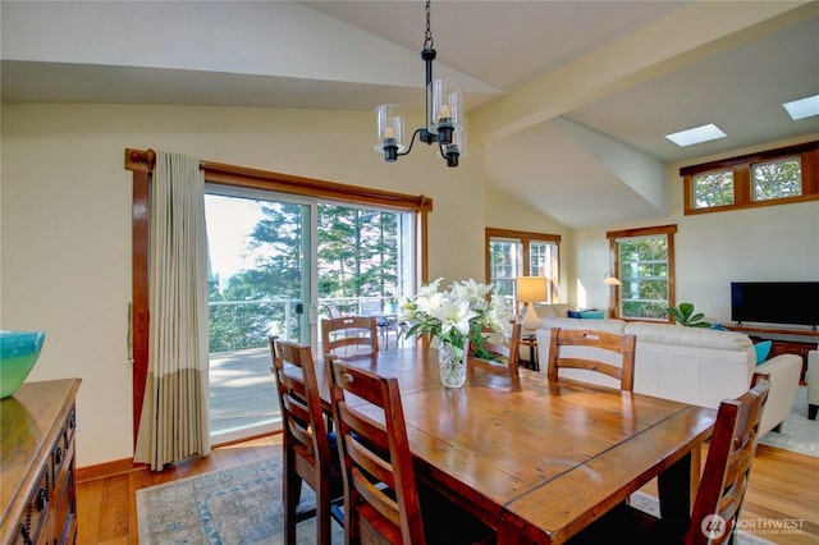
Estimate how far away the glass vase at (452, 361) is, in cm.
181.4
